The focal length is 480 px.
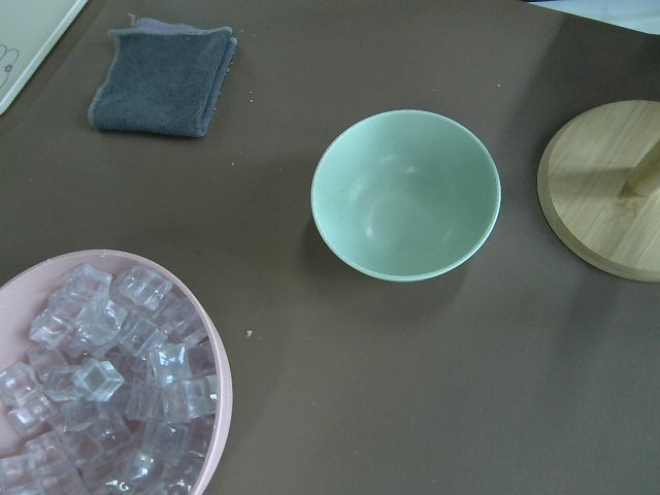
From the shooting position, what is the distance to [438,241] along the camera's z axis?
0.369m

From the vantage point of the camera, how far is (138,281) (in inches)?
12.60

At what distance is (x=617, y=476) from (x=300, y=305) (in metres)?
0.249

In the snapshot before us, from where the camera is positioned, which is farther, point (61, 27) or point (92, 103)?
point (61, 27)

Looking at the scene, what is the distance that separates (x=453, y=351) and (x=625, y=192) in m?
0.179

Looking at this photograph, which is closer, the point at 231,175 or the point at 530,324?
the point at 530,324

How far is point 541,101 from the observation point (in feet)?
1.350

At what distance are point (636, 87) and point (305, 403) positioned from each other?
0.379 meters

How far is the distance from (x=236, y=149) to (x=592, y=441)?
1.205ft

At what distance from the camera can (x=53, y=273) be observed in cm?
33.1

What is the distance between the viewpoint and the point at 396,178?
39.2 centimetres

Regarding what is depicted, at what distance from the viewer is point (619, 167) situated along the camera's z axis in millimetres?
369

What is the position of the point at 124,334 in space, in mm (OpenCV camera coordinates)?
(-142, 61, 328)

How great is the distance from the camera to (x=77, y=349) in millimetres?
342

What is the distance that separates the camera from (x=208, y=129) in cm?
45.6

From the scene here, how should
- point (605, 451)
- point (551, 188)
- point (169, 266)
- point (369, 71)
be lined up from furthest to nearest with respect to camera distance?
point (369, 71)
point (169, 266)
point (551, 188)
point (605, 451)

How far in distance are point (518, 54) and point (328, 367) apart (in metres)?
0.324

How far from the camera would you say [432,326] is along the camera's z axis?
364 mm

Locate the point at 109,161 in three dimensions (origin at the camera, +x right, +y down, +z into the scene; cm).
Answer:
(-21.4, -8.2, 46.2)

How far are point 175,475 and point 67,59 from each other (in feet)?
1.482

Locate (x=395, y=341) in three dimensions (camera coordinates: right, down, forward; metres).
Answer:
(0.049, 0.073, 0.364)

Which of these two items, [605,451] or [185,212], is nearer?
[605,451]

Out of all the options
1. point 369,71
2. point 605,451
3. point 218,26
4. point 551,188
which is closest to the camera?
point 605,451
